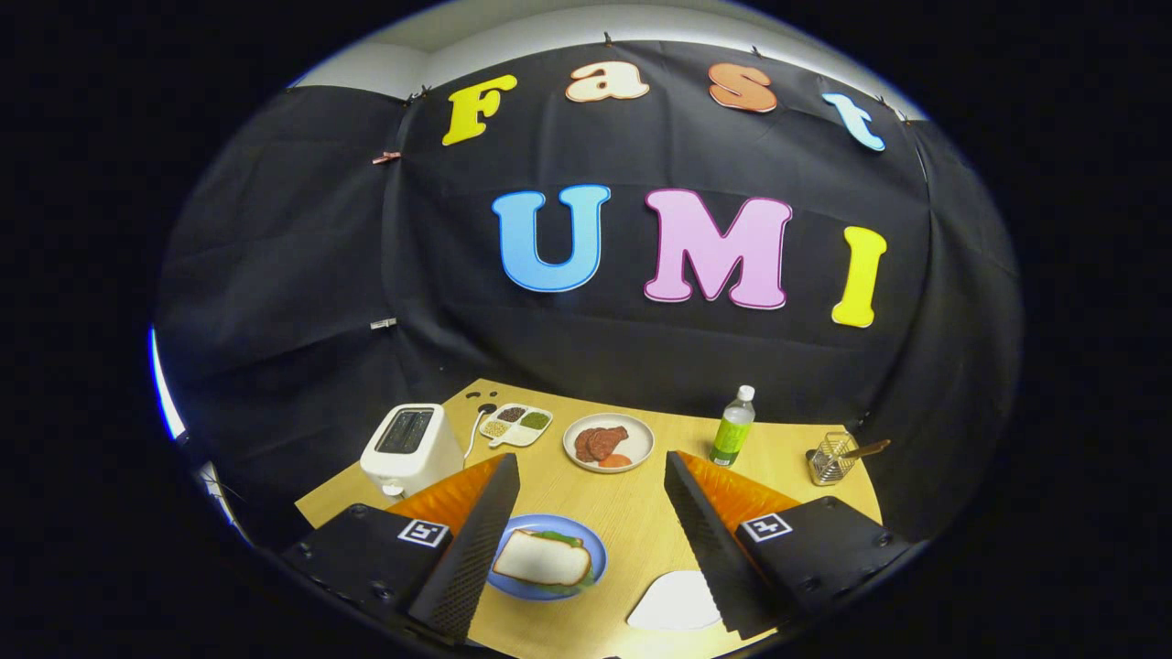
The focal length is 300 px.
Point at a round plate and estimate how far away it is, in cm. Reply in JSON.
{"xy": [633, 437], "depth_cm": 64.9}
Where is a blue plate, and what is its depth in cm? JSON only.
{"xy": [592, 546], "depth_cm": 35.1}
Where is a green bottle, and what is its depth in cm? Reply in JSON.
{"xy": [732, 426], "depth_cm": 50.0}
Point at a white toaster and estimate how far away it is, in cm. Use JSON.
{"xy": [409, 447], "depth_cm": 38.3}
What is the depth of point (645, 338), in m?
0.764
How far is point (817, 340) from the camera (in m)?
0.624
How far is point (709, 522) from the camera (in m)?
0.081
